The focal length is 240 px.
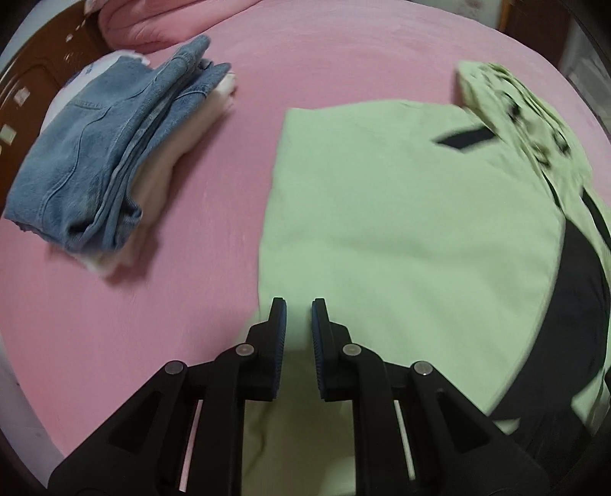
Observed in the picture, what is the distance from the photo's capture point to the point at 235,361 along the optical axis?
2.54 inches

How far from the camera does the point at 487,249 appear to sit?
13.3 centimetres

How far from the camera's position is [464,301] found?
12.0 cm

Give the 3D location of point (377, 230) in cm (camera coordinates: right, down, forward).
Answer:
(4.4, -1.2, 13.5)

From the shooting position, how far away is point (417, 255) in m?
0.13

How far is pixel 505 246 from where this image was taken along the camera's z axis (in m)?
0.13

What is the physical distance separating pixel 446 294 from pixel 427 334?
0.091 ft

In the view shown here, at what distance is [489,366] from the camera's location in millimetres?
106

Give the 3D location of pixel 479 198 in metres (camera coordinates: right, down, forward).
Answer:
(0.140, -0.041, 0.145)

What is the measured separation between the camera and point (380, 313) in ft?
0.40

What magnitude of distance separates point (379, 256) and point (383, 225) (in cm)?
2.0

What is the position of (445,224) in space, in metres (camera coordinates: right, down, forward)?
(0.094, -0.017, 0.135)

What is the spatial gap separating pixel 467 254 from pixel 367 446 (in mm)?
141

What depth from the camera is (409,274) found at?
0.13m

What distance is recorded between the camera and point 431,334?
113 mm
